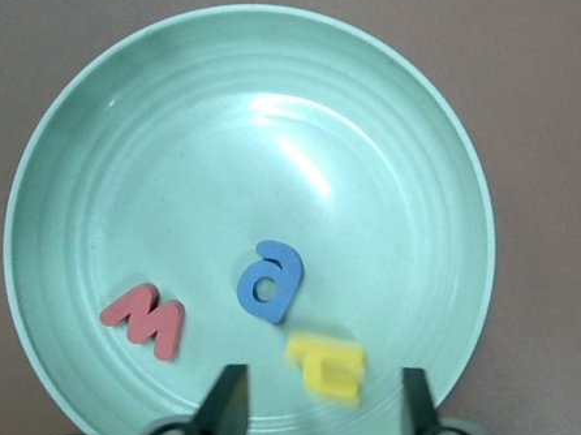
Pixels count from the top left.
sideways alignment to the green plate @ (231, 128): Left: 5 cm
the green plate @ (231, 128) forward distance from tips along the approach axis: 7 cm
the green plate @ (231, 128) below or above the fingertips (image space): Above
